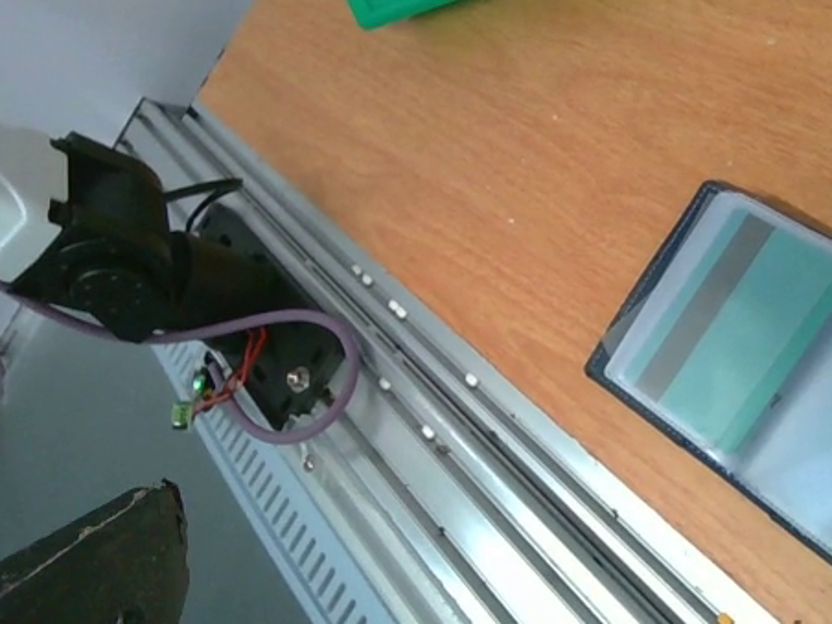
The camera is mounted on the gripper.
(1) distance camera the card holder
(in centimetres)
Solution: 27.0 cm.
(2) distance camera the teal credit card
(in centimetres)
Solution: 28.2 cm.
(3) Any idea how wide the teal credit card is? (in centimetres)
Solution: 5.3 cm.
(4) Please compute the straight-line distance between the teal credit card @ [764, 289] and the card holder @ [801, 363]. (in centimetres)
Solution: 3.1 cm.
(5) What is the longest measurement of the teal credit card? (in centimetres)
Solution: 8.7 cm.
